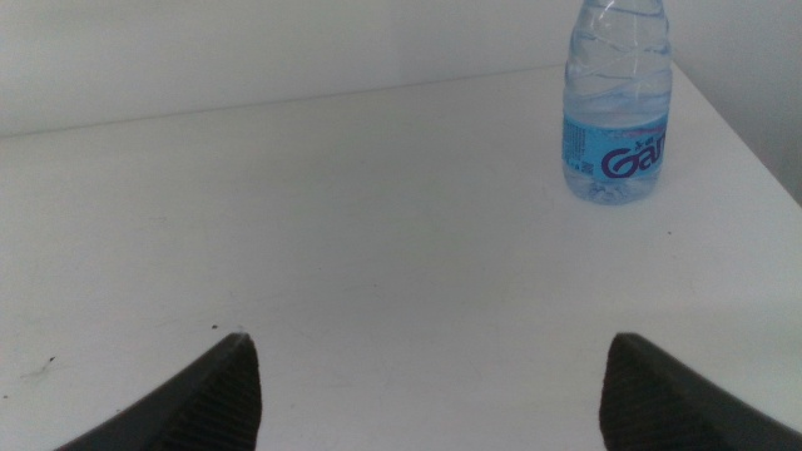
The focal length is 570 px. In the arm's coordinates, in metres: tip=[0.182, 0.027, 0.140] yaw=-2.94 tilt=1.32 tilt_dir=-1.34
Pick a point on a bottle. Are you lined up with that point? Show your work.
Bottle: pixel (617, 94)
Spot straight below the gripper: below the picture
Offset right in the picture: about 0.116 m
Offset up in the picture: about 0.246 m
Picture right, in the arm's axes = (cos(yaw), sin(yaw)) = (cos(-2.94), sin(-2.94)) = (-0.980, -0.200)
Picture up, in the arm's axes = (-sin(yaw), cos(yaw)) = (0.200, -0.980)
Move = offset right * picture right + offset up * picture up = 0.116 * (-0.980, -0.200) + 0.246 * (0.200, -0.980) = (-0.064, -0.264) m
Goal = tip + move = (0.182, 0.027) + (-0.064, -0.264) = (0.118, -0.237) m
Distance to move = sqrt((-0.064)^2 + (-0.264)^2) = 0.272 m
Lined up (within 0.02 m)? 0.272 >= 0.02, so no
